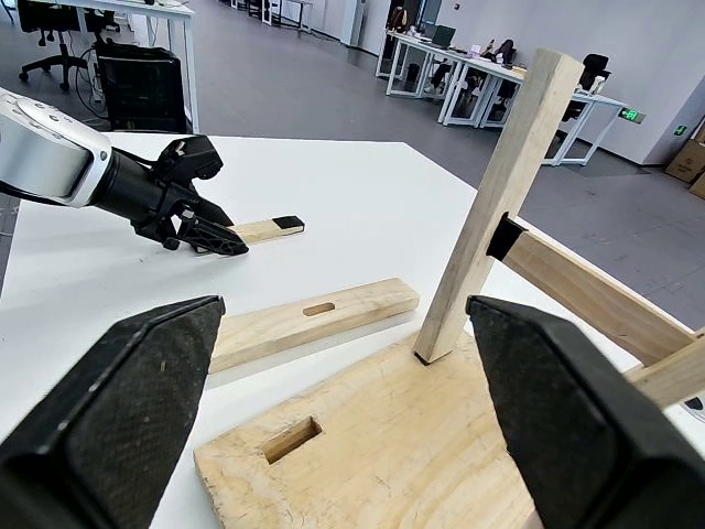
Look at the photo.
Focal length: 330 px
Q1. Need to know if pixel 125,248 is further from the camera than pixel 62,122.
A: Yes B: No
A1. A

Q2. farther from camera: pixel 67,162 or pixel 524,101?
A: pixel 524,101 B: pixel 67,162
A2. B

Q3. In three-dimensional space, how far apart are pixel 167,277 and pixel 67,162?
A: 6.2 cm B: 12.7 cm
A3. B

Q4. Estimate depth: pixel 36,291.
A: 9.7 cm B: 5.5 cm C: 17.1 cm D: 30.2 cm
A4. D

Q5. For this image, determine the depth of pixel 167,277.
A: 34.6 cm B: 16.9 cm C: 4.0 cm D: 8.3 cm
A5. A

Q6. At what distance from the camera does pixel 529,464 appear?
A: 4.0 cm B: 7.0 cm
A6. B

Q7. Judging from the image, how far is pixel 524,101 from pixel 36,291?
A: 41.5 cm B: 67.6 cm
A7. A

